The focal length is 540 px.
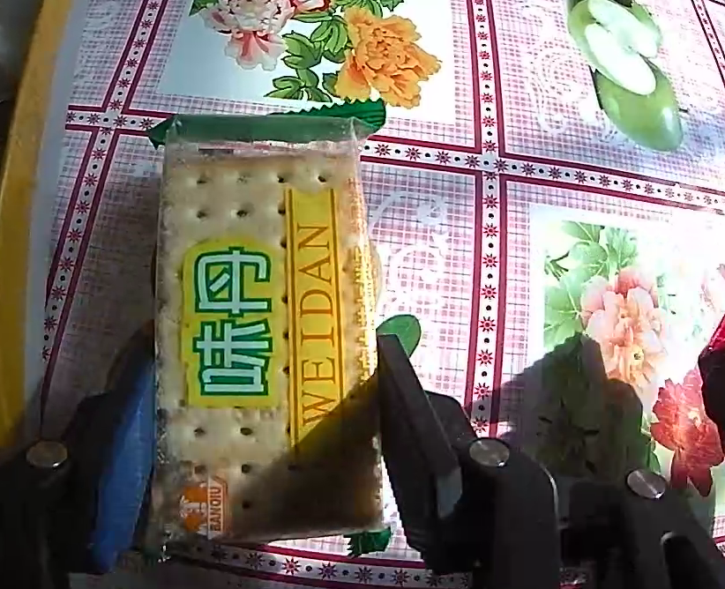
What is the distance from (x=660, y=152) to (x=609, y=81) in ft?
0.108

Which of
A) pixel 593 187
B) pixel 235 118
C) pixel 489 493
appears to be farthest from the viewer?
pixel 593 187

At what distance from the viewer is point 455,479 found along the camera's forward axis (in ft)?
0.268

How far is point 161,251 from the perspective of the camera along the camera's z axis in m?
0.111

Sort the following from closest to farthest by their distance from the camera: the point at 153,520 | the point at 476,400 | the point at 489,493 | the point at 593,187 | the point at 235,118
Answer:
the point at 489,493, the point at 153,520, the point at 235,118, the point at 476,400, the point at 593,187

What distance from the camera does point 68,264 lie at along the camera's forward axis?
0.145 m

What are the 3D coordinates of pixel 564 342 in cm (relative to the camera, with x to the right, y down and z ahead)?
(6.0, 1.6, 15.3)

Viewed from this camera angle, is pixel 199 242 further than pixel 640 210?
No

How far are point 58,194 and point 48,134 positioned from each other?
0.071 ft

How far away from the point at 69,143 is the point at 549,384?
16.8cm

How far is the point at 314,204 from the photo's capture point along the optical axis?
0.118m

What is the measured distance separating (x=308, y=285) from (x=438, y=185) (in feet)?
0.220

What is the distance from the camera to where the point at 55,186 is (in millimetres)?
146

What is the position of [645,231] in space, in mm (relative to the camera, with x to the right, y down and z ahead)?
(96, -17, 165)

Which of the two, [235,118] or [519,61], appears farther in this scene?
[519,61]

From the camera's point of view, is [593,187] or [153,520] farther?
[593,187]

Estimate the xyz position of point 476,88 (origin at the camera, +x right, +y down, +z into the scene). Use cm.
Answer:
(4.1, -6.8, 17.3)

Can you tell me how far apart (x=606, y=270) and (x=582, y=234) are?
14 millimetres

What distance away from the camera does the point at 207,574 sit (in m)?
0.127

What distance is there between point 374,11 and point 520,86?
0.060 metres

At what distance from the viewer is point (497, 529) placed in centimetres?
7.1

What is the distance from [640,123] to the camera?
0.579 feet

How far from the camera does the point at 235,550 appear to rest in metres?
0.129
